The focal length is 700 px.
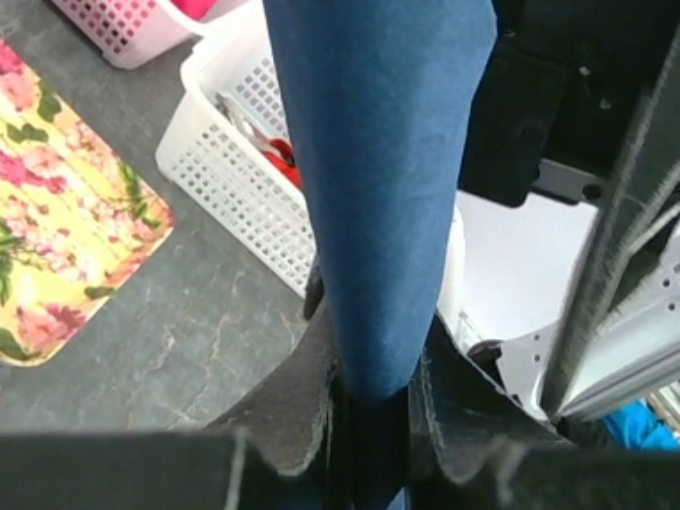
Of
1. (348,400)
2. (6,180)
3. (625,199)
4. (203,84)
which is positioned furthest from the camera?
(203,84)

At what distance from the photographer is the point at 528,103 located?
19.3 cm

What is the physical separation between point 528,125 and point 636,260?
0.050m

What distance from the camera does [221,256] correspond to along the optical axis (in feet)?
2.096

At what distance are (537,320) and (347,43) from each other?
0.911 metres

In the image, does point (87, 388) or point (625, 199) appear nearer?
point (625, 199)

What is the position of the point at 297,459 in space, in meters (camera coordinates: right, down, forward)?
(-0.004, 0.019, 0.068)

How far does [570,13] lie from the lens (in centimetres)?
17.3

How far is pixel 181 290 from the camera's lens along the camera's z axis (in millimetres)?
580

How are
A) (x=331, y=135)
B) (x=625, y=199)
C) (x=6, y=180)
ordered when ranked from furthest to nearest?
1. (x=6, y=180)
2. (x=625, y=199)
3. (x=331, y=135)

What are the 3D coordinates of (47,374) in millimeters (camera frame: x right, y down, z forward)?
(-183, 74, 453)

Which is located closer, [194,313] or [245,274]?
[194,313]

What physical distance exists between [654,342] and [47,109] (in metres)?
0.510

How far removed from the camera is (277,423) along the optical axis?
82 millimetres

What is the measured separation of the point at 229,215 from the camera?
64.5 cm

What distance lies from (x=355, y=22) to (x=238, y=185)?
0.551 metres

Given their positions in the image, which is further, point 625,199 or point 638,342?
point 638,342

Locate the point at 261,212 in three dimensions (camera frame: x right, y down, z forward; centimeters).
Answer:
(-6.9, -3.8, 62.6)

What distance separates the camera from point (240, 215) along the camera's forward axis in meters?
0.640

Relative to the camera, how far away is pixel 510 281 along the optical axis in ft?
3.011

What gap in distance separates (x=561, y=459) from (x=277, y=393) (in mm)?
61

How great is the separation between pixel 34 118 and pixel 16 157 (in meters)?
0.051

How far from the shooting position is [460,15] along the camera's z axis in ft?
0.240
